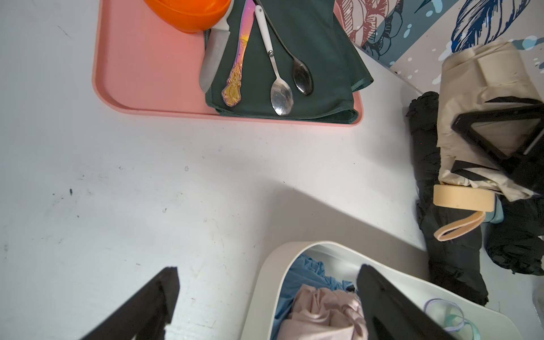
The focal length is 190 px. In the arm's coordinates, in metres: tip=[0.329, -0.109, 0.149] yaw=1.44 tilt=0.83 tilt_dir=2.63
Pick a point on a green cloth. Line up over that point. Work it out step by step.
Green cloth: pixel (305, 21)
Where the gripper would land: (223, 247)
Gap right in the picture ≈ 0.111 m
Gap up in the picture ≈ 0.333 m
Picture right, in the arm's axes = (cos(yaw), sin(yaw)) = (cos(1.44), sin(1.44)) = (0.130, 0.991)
Picture up, in the arm's axes = (-sin(yaw), cos(yaw)) = (-0.991, 0.130)
Move = gap right × picture right + gap up × picture up = 0.111 × (0.130, 0.991) + 0.333 × (-0.991, 0.130) = (-0.316, 0.153) m
Target = tip + move = (0.329, -0.109) + (-0.316, 0.153) = (0.013, 0.044) m
Length of the move = √((-0.316)² + 0.153²) = 0.351 m
Already lined up (within 0.02 m)? 0.351 ≥ 0.02, so no
